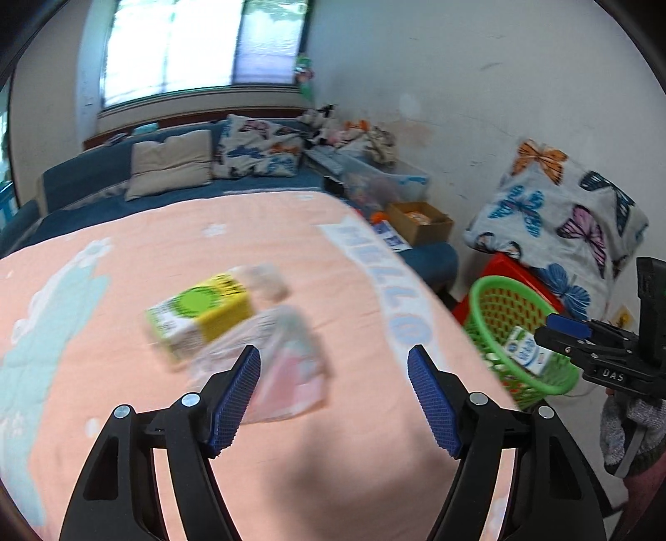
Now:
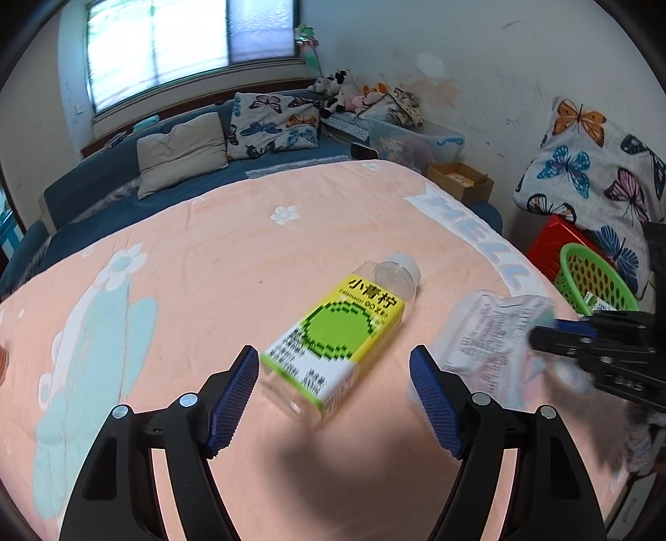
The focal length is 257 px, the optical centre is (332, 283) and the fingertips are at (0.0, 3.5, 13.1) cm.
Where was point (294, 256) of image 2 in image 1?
[206, 261]
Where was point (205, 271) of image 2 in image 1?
[145, 263]
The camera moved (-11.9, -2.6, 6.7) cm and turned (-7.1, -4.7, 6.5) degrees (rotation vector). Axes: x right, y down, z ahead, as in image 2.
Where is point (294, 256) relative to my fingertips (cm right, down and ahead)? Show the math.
Same point in image 1: (206, 261)
Lens distortion: too large to triangulate
Depth by eye ~ 28.1 cm
Right of the camera = (x - centre x) * depth / focal length = (294 - 332) * 28.1 / 257 = -4.2 cm
Down from the camera = (y - centre y) * depth / focal length = (256 - 283) * 28.1 / 257 = -3.0 cm
From the fingertips = (right, down, depth) - fingertips = (-4.2, -3.0, 28.1) - (0.0, 3.5, 13.1) = (-4.2, -6.5, 15.0) cm
Between the fingers? no
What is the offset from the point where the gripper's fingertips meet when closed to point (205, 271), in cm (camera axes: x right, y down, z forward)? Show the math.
Same point in image 1: (145, 263)
Lens distortion: too large to triangulate
Depth by eye ~ 26.7 cm
Right of the camera ~ -14.4 cm
Down from the camera ~ -1.4 cm
From the fingertips = (right, down, depth) - fingertips = (-14.4, -1.4, 26.7) - (0.0, 3.5, 13.1) = (-14.4, -4.9, 13.6) cm
Between the fingers? no
